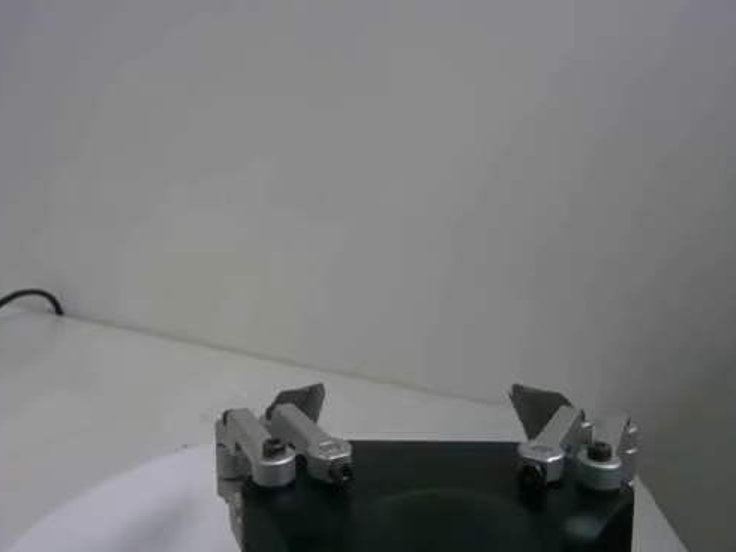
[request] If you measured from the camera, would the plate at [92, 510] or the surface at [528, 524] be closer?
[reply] the surface at [528, 524]
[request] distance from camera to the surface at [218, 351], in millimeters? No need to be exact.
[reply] 567 mm
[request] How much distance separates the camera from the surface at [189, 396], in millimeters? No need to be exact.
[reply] 451 mm
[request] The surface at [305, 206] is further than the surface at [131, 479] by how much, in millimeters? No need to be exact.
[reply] 252 mm
